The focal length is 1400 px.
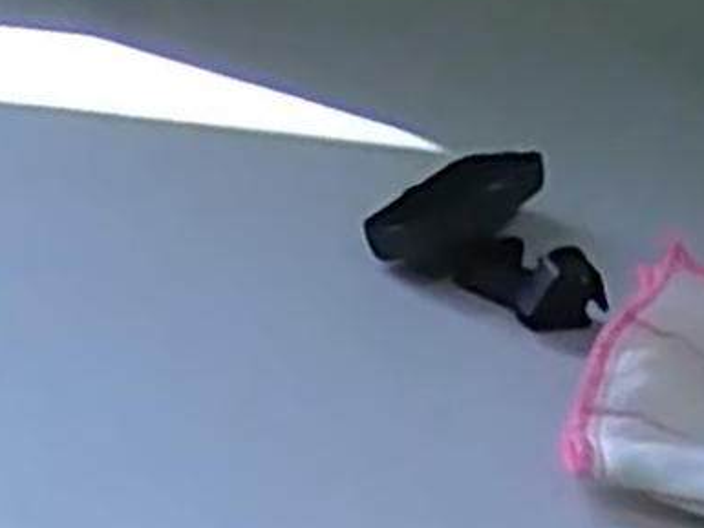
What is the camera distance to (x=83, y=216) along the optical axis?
2.316ft

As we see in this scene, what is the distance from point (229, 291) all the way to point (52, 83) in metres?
0.243

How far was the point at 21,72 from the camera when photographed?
0.860 metres

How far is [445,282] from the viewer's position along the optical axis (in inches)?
26.61

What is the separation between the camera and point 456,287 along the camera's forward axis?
2.213 feet

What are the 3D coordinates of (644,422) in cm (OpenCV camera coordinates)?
(11.4, 6.2, 56.6)

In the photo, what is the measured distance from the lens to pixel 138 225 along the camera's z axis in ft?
2.315

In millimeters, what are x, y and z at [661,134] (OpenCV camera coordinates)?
(328, -141, 1528)

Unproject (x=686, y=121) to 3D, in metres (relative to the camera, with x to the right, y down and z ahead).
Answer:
(0.363, -0.158, 1.563)

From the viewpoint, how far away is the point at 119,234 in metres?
0.701

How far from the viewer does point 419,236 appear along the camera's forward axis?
672 mm

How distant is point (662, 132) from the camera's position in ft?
5.044

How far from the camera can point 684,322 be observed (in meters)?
0.583
